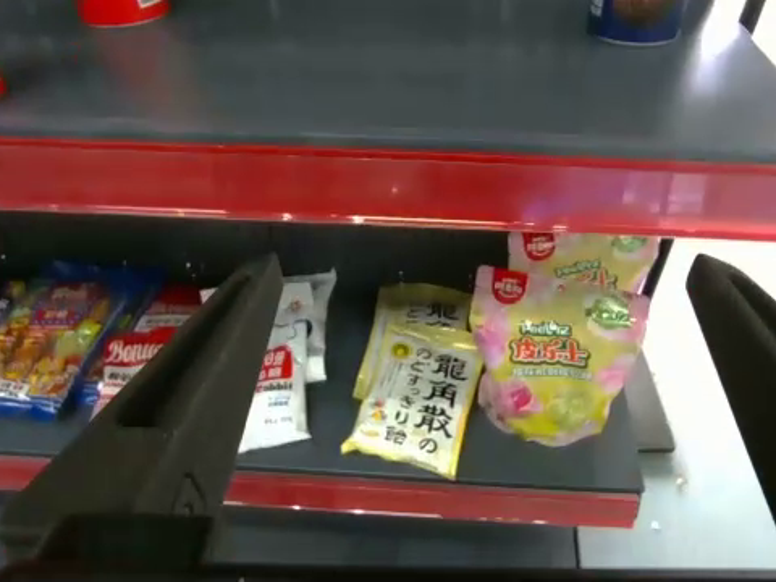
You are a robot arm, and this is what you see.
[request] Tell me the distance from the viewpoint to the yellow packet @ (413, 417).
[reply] 24.2 in
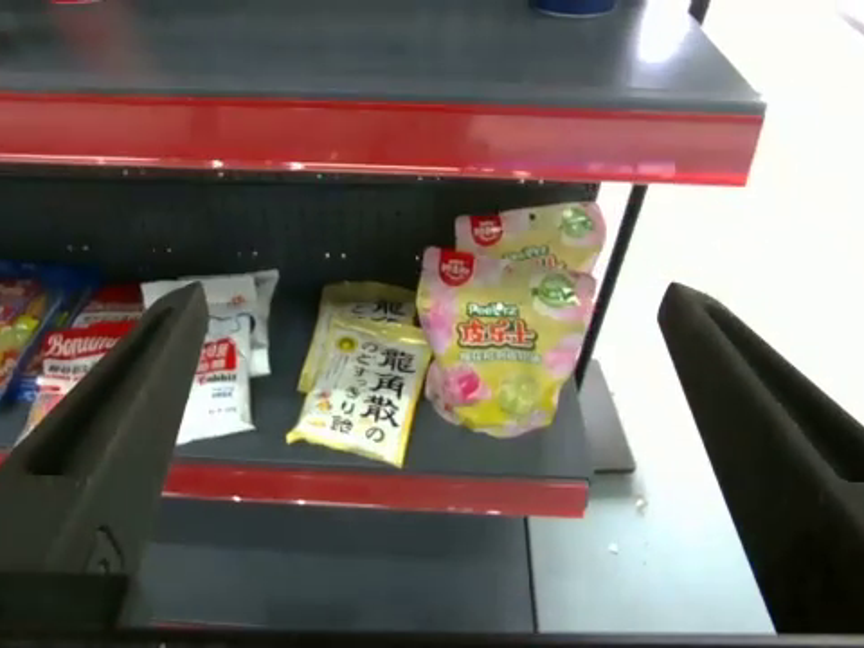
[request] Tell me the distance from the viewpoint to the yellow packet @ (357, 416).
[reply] 26.2 in
